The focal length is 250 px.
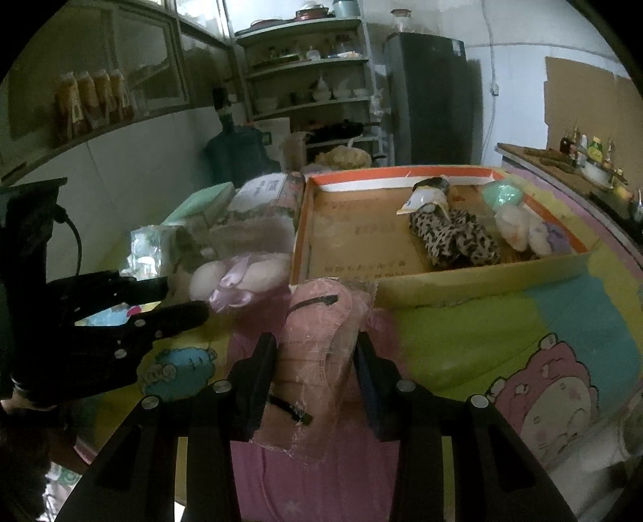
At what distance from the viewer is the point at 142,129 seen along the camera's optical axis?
1.642 ft

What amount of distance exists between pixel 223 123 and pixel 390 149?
1645mm

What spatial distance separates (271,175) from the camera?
29.5 centimetres

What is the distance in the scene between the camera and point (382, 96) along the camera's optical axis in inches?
59.52

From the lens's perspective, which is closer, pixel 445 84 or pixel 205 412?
pixel 205 412

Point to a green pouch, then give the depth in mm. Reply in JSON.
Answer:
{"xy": [502, 194], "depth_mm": 221}

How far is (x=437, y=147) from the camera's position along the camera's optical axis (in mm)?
1618

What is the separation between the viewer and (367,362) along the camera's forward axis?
0.089 meters

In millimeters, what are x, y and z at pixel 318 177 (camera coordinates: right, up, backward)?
(3, 138, -335)

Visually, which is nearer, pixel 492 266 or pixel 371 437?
pixel 371 437

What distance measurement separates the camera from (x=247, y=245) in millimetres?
220

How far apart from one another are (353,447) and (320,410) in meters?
0.050

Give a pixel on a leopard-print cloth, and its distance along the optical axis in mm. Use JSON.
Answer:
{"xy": [454, 237], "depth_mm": 174}

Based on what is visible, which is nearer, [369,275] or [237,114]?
[369,275]

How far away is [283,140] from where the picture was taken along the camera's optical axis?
47.85 inches

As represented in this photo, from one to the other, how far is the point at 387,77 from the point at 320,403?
2.388 meters

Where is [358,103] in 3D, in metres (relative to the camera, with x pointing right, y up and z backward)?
(0.354, 1.468, -1.734)

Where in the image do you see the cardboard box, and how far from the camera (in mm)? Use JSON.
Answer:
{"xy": [462, 284], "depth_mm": 155}

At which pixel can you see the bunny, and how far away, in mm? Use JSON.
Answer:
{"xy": [241, 282], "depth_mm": 148}

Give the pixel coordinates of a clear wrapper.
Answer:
(318, 321)

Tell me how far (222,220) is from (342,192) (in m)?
0.192

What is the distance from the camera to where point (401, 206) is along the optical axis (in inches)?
11.39
